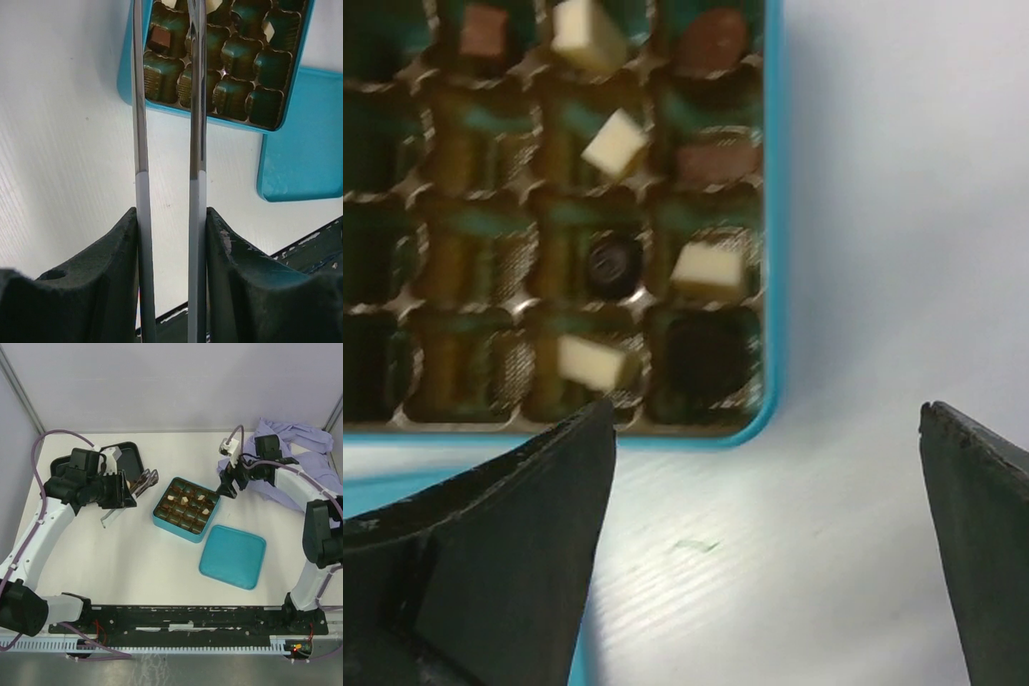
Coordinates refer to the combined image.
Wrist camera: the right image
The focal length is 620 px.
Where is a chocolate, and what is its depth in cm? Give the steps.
Position in the image: (615, 140)
Endpoints: (600, 170), (636, 122)
Apparent span = √((636 - 600)² + (170 - 122)²) = 60 px
Physical span ≈ 2.2 cm
Depth = focal length × physical span / apparent span = 620 × 2.2 / 60 = 22.7 cm
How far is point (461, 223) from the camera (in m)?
0.237
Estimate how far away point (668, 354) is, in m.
0.230
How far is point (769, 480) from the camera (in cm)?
25.3
